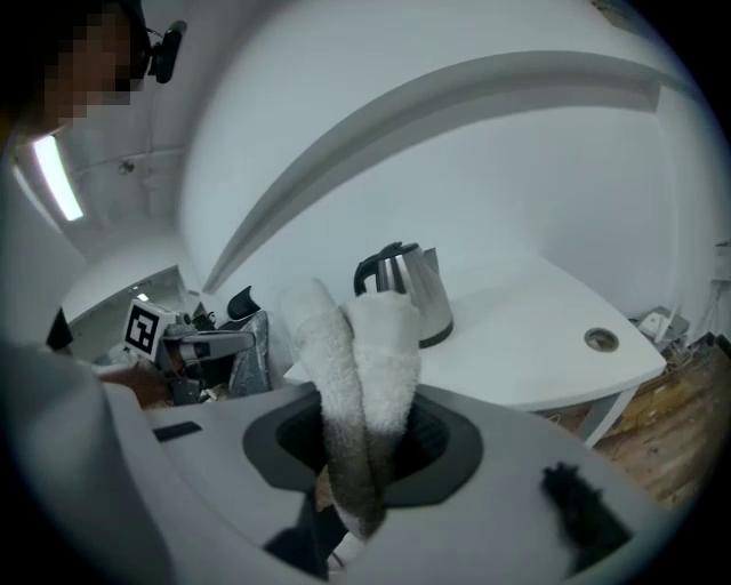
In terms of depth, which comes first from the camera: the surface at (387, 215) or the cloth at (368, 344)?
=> The cloth at (368, 344) is closer to the camera.
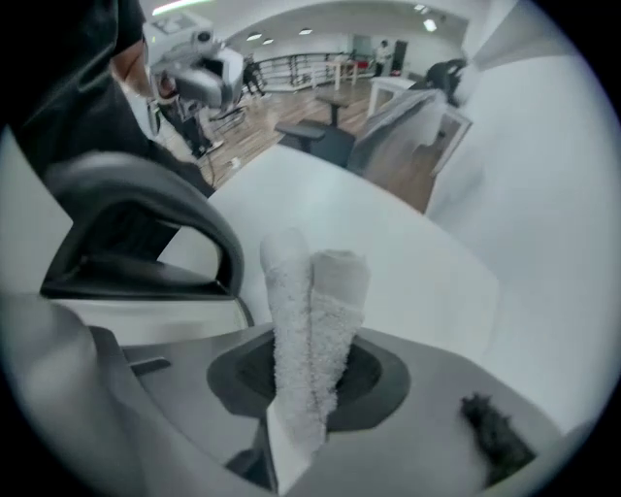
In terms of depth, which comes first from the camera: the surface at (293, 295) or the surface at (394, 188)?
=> The surface at (293, 295) is closer to the camera.
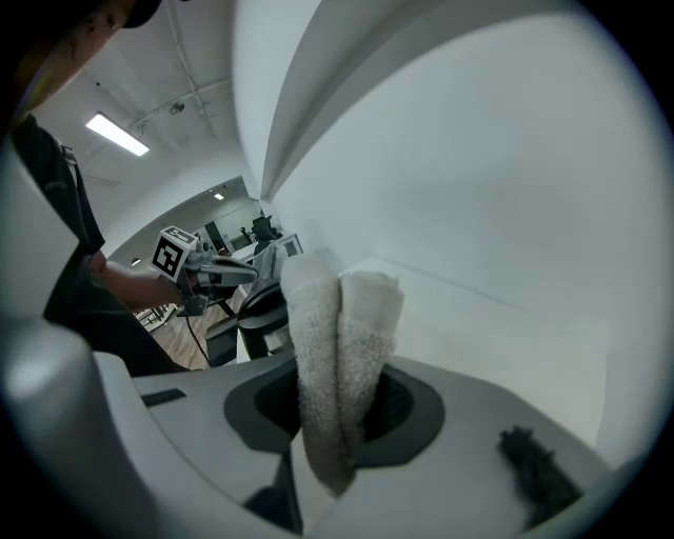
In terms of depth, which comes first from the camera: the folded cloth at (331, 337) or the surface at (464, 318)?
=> The folded cloth at (331, 337) is closer to the camera.
